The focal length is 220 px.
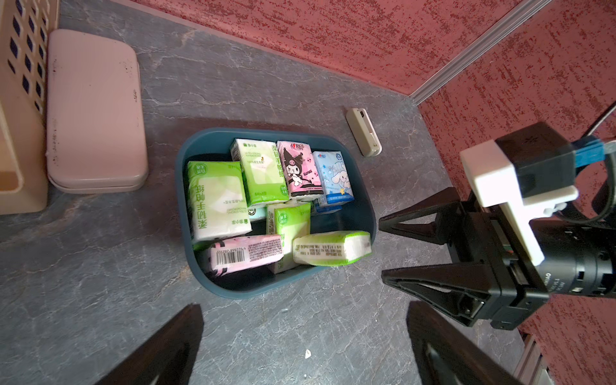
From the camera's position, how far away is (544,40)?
1.739ft

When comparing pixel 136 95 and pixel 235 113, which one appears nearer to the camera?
pixel 136 95

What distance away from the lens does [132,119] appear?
223 mm

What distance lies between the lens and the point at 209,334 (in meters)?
0.218

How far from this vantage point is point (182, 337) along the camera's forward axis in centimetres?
8.0

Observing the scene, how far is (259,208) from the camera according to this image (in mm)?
254

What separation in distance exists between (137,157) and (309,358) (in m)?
0.283

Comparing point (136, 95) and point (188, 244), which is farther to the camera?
point (136, 95)

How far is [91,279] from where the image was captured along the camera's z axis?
188 mm

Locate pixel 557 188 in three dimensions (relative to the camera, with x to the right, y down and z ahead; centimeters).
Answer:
(14.6, -0.1, 12.5)

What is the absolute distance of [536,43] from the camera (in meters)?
0.540

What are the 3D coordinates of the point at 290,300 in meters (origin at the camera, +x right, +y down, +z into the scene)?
(-0.019, 0.129, 0.273)

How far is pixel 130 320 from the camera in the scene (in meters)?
0.192

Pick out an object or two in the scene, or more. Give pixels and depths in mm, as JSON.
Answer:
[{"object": "slim pink case", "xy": [95, 110], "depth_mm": 209}]

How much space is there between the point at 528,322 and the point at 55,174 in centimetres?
97.3

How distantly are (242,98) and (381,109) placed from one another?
39.3 cm

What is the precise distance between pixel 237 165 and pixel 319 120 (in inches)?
9.64

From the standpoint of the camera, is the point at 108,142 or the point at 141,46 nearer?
the point at 108,142
